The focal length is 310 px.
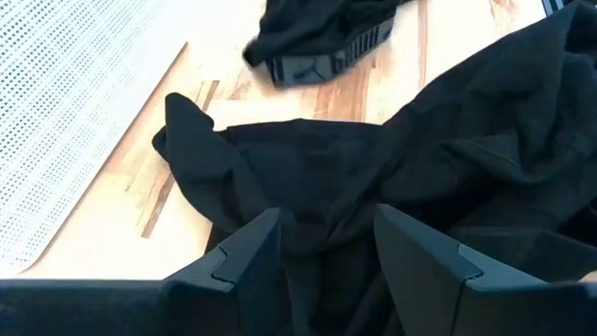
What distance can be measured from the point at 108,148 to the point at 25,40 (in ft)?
0.403

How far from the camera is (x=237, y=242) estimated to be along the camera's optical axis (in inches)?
3.03

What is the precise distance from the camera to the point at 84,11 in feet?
0.881

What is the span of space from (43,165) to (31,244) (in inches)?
2.85

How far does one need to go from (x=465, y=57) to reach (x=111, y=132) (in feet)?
1.312

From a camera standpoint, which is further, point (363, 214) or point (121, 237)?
point (121, 237)

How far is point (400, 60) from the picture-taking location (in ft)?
1.167

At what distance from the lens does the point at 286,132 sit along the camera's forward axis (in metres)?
0.296

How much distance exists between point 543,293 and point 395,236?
4.6 centimetres

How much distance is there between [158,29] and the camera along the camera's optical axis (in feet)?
1.195

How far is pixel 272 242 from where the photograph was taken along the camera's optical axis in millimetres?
90

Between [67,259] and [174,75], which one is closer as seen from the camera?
[67,259]

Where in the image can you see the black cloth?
[325,202]

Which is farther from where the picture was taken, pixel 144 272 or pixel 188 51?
pixel 188 51

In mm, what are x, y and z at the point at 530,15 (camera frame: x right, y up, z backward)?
(281, 185, -367)

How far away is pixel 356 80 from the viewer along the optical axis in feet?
1.140

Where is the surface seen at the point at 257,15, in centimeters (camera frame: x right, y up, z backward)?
(-5.9, 21.9, -44.1)

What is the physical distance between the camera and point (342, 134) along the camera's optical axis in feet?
0.928
